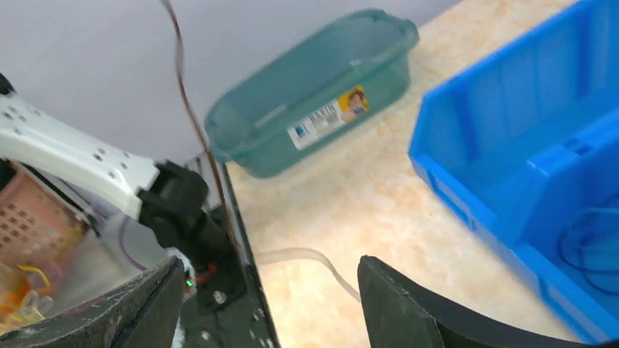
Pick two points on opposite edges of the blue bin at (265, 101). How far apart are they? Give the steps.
True size ~ 35.2 cm
Edges: (214, 157), (416, 28)
Size in pixels = sqrt((416 - 214)**2 + (157 - 28)**2) = 240 px
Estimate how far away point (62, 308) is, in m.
0.65
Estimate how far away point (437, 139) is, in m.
0.40
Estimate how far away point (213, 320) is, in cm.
46.4
